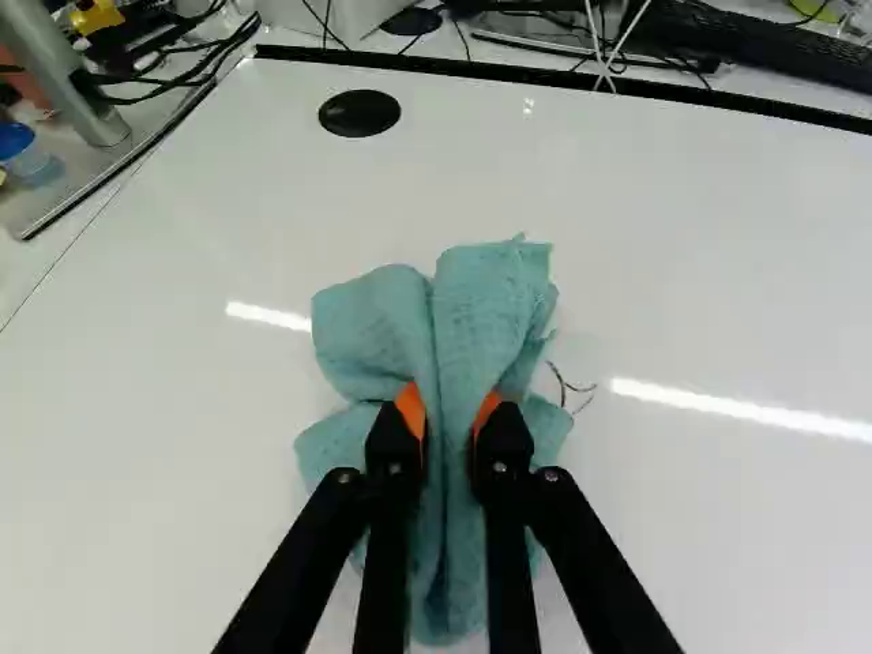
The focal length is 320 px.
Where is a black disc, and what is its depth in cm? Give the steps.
Position in the image: (364, 112)
Edge pixels: (319, 113), (399, 113)
Size in pixels = 399 - 319 = 80 px
Actual size ≈ 8.5 cm
Distance = focal length × actual size / size in pixels = 320 × 8.5 / 80 = 34.0 cm
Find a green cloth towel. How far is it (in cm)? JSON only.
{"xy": [458, 333], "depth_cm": 15.5}
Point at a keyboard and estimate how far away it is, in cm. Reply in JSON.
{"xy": [673, 26], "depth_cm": 37.6}
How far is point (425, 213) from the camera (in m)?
0.278
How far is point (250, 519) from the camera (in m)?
0.169
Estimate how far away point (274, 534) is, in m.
0.166
